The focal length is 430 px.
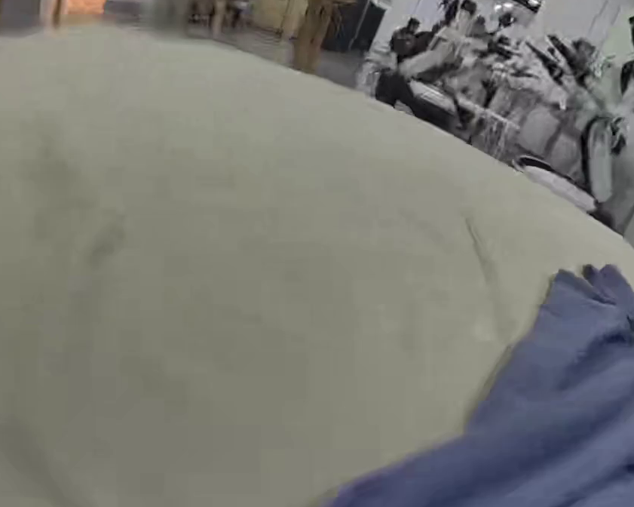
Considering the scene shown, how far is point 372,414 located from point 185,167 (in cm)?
20.7

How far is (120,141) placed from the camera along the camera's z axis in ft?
0.957

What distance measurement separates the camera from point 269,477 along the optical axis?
4.49 inches

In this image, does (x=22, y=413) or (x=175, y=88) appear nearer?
(x=22, y=413)

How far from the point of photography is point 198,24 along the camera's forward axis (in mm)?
5895

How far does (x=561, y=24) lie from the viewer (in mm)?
4605

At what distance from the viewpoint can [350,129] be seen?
552 millimetres

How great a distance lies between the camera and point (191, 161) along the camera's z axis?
0.292 meters

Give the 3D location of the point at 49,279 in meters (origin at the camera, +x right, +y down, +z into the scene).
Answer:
(-0.107, 0.006, 0.151)

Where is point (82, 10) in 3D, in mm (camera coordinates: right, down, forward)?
(-3387, -3875, 5302)

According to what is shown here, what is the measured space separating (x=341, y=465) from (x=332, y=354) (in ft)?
0.175

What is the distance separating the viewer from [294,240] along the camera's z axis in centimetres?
24.1

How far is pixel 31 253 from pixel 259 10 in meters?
8.147

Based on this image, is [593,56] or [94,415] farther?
[593,56]

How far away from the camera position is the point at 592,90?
6.287ft

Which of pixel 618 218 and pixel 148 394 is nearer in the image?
pixel 148 394

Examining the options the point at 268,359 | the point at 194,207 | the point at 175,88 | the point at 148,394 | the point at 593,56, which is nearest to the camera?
the point at 148,394

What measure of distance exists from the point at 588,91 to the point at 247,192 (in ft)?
7.874

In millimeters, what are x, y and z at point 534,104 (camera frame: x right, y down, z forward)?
(1877, -1400, 3407)

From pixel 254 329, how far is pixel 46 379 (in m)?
0.082

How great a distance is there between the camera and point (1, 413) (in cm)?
9.8

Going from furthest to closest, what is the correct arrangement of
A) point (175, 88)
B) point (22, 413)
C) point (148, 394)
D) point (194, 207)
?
point (175, 88), point (194, 207), point (148, 394), point (22, 413)

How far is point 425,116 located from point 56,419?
379.9 cm
